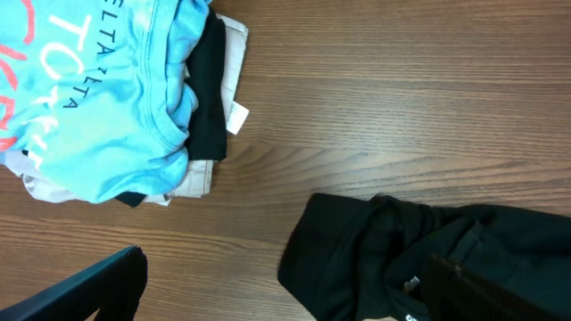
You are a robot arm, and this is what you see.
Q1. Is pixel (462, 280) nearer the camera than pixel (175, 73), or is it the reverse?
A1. Pixel (462, 280)

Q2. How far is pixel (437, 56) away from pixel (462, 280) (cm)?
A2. 35.7 centimetres

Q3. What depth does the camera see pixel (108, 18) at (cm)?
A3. 24.8 centimetres

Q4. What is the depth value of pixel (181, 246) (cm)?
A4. 38.6 centimetres

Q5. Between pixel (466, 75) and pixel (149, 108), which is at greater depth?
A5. Pixel (466, 75)

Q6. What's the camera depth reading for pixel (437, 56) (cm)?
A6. 36.0 centimetres

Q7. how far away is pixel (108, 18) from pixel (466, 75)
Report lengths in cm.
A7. 39.3 centimetres

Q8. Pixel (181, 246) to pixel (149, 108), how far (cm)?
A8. 21.0 centimetres

